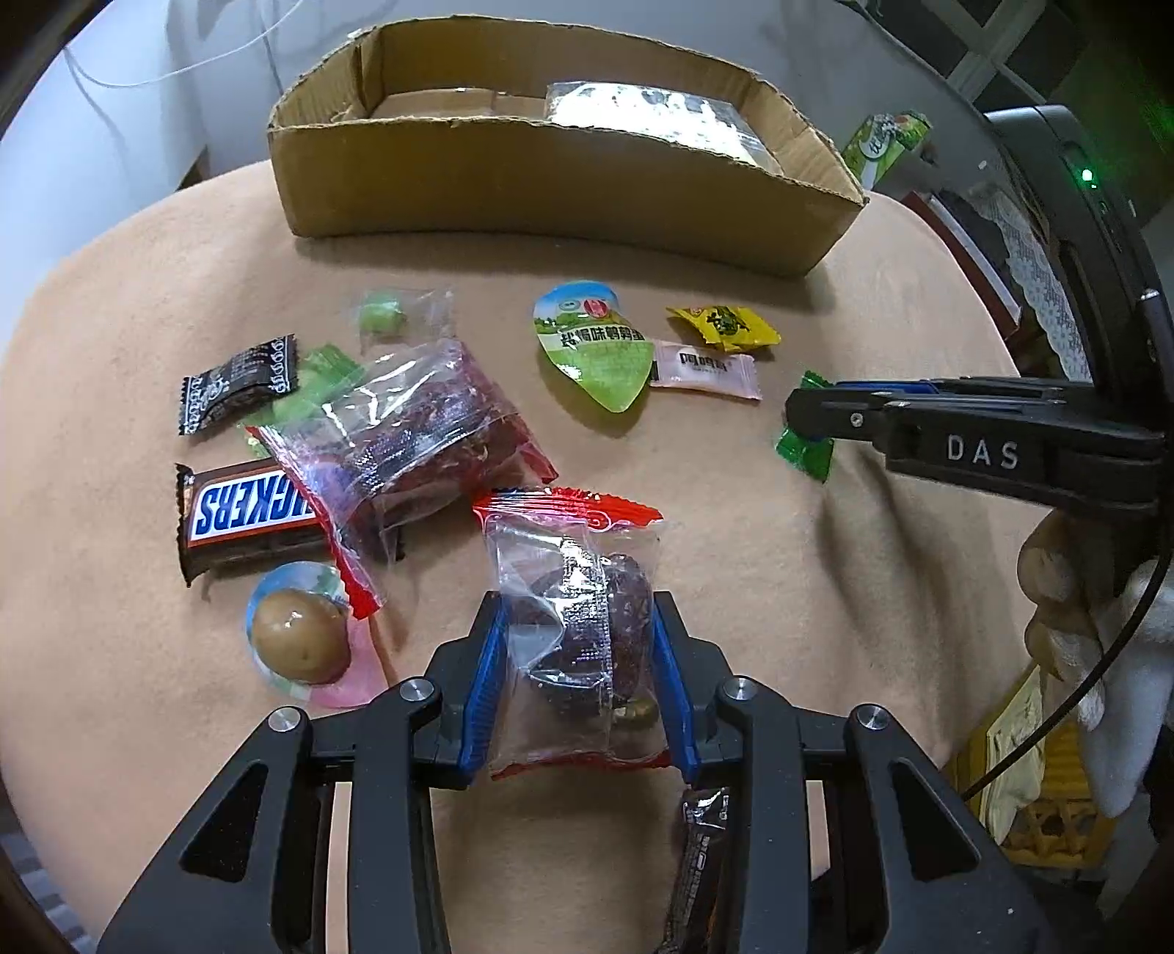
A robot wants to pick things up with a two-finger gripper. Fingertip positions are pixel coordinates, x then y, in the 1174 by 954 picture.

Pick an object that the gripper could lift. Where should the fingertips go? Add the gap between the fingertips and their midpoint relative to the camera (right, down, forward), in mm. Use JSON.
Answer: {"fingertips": [[649, 328], [791, 346]], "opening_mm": 69, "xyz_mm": [60, -61, 169]}

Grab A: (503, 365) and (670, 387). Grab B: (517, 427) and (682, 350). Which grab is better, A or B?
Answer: A

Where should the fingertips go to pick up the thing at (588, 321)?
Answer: [[511, 384], [655, 334]]

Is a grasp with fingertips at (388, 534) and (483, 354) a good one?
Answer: No

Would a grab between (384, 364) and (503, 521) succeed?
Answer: Yes

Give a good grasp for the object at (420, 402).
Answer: [[327, 383], [459, 575]]

